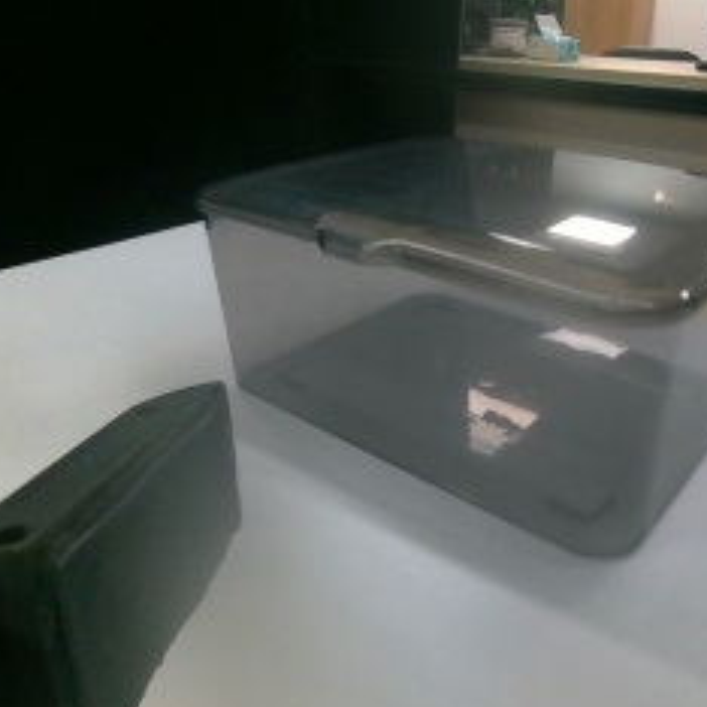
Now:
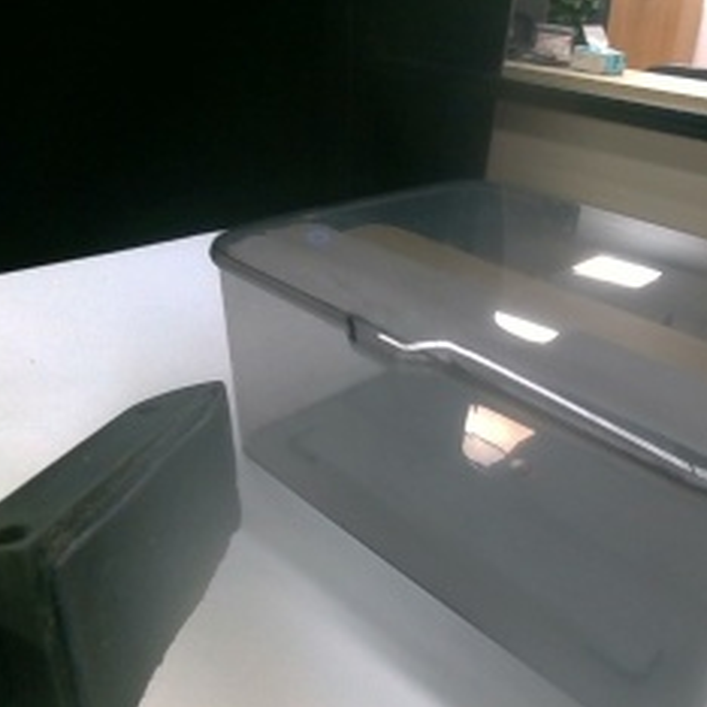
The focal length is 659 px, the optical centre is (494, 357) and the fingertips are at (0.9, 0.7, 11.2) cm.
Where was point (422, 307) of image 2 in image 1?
[382, 218]
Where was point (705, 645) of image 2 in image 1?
[639, 466]
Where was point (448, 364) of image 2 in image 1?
[405, 255]
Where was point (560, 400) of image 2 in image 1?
[502, 270]
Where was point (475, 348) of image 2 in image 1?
[429, 242]
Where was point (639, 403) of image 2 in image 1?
[565, 262]
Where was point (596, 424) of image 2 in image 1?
[531, 282]
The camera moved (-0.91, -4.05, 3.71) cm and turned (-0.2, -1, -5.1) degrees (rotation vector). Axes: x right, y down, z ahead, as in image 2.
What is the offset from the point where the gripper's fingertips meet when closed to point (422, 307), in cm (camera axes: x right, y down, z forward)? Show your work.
Match in image 1: (382, 218)
Lens distortion: small
With the camera's turn undone = (382, 218) rotated by (0.2, 1, 5.1) degrees = (407, 207)
Disparity in y = 207 - 307 = -100 px
Pixels from centre = 207 - 357 = -150 px
Depth = (focal length * move down - pixels from centre * move ahead) / disparity = (659 * (-4.05) - (-150) * 3.71) / (-100) = (-2668.95 - (-556.5)) / (-100) = -2112.45 / (-100) = 21.1 cm
Right of the camera = (x - centre x) * depth / focal length = (422 - 494) * 21.1 / 659 = -2.3 cm
Down from the camera = (y - centre y) * depth / focal length = (307 - 357) * 21.1 / 659 = -1.6 cm
From the fingertips = (right, down, depth) - fingertips = (-2.3, -1.6, 21.1) - (0.9, 0.7, 11.2) = (-3.2, -2.3, 9.9) cm
Would the fingertips close on that exact spot? no
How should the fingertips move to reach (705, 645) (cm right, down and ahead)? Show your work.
Match in image 1: (639, 466)
Lens distortion: small
With the camera's turn undone = (639, 466) rotated by (0.2, 1, 5.1) degrees = (641, 477)
Disparity in y = 477 - 645 = -168 px
Pixels from centre = 477 - 357 = 120 px
Depth = (focal length * move down - pixels from centre * move ahead) / disparity = (659 * (-4.05) - 120 * 3.71) / (-168) = (-2668.95 - 445.2) / (-168) = -3114.15 / (-168) = 18.5 cm
Right of the camera = (x - centre x) * depth / focal length = (705 - 494) * 18.5 / 659 = 5.9 cm
Down from the camera = (y - centre y) * depth / focal length = (645 - 357) * 18.5 / 659 = 8.1 cm
From the fingertips = (right, down, depth) - fingertips = (5.9, 8.1, 18.5) - (0.9, 0.7, 11.2) = (5.0, 7.4, 7.3) cm
Would the fingertips close on that exact spot? no
